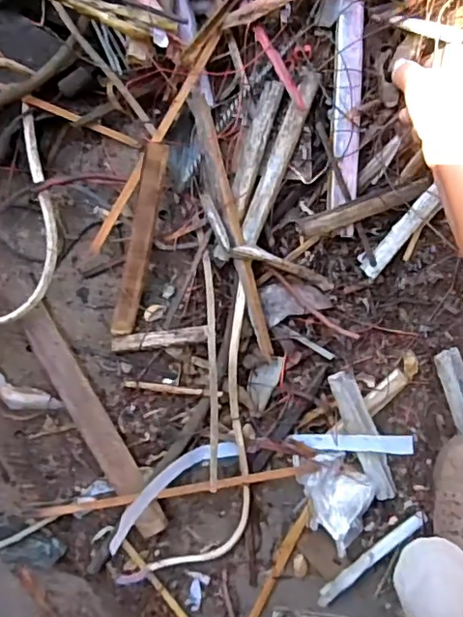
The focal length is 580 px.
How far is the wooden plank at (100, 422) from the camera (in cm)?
47.9
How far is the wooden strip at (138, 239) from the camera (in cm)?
45.9
